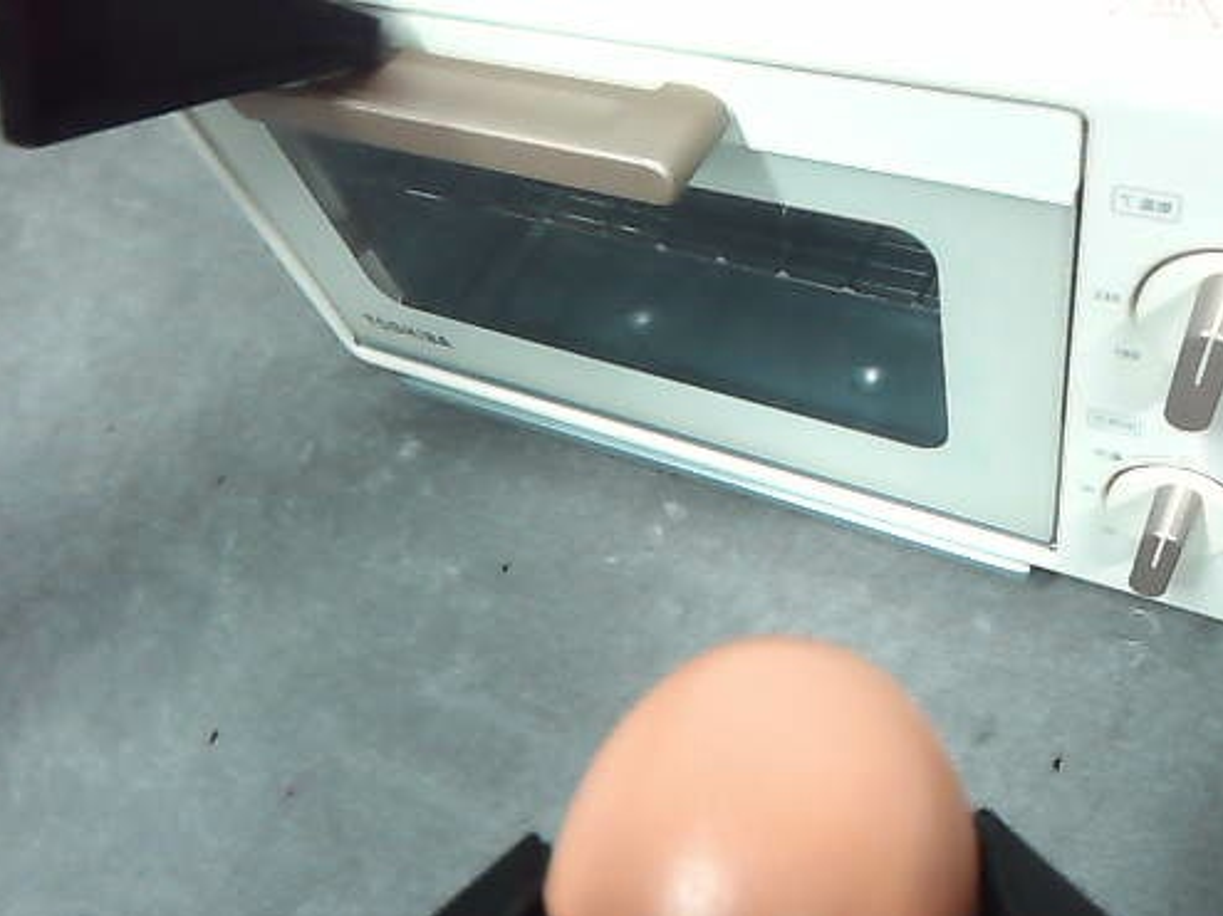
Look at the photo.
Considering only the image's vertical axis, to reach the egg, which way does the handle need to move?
down

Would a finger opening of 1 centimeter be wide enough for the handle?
No

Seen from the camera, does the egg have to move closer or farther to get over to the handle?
farther

